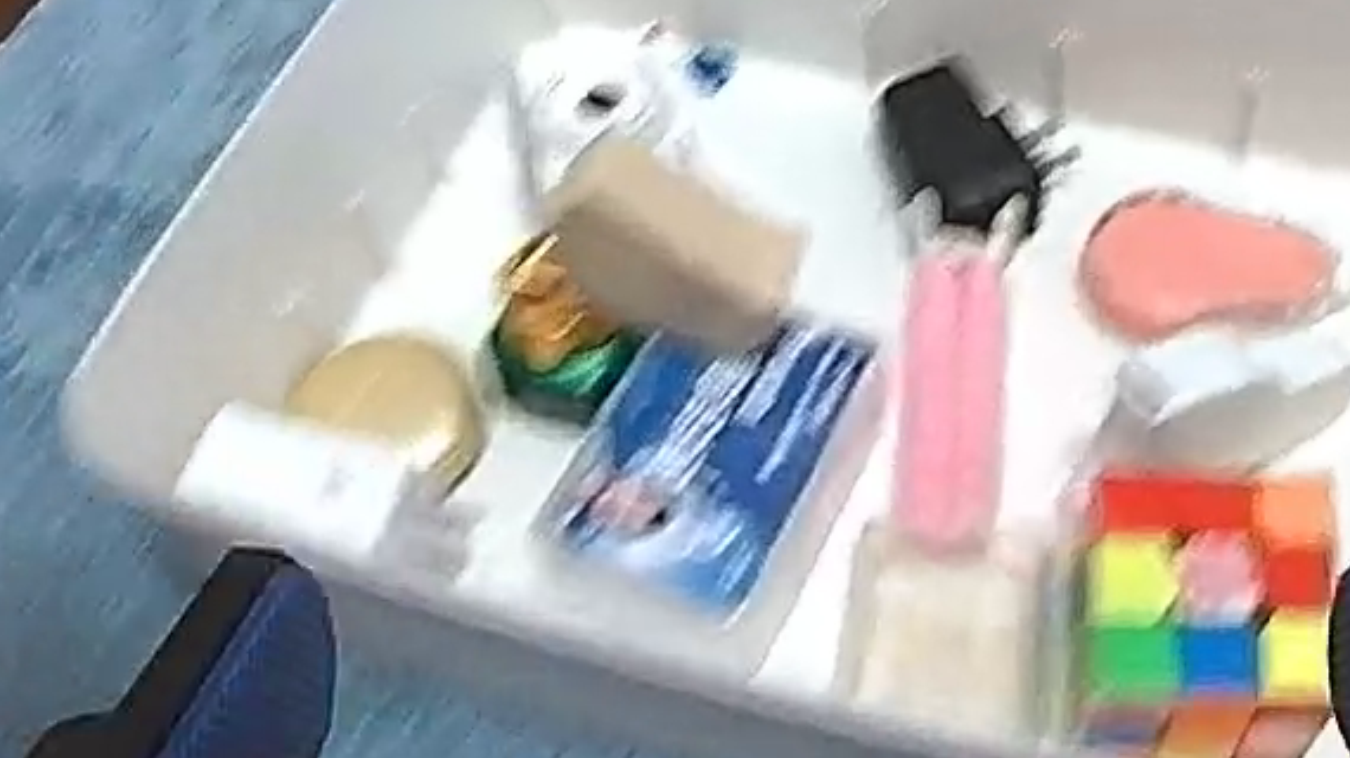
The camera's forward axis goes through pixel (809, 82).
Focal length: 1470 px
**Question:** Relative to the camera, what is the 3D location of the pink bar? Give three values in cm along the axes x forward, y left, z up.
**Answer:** 36.7, -3.0, -5.7

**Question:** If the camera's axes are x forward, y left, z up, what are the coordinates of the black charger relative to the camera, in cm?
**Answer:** 41.6, -3.4, 0.7

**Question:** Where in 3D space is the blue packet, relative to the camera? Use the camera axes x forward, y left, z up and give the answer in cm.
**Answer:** 34.0, 3.0, -6.4

